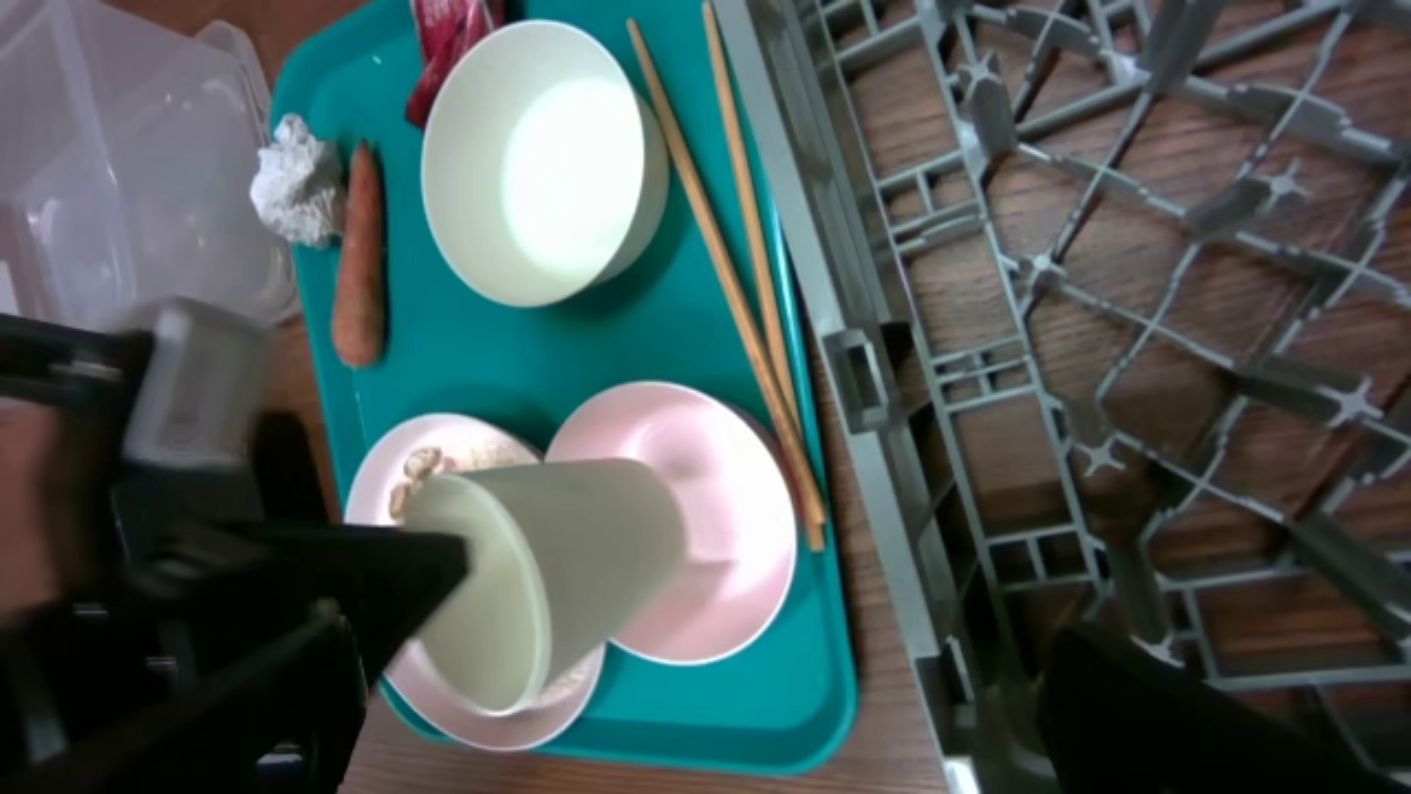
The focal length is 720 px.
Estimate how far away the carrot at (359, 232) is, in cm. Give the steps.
Physical size ≈ 12.2 cm
Opposite edges: (359, 146), (359, 367)
Apparent size = 367 − 146 = 221 px
Depth = focal length × physical size / apparent size = 720 × 12.2 / 221 = 39.7 cm
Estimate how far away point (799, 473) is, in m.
0.295
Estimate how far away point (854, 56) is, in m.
0.274
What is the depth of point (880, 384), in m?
0.219
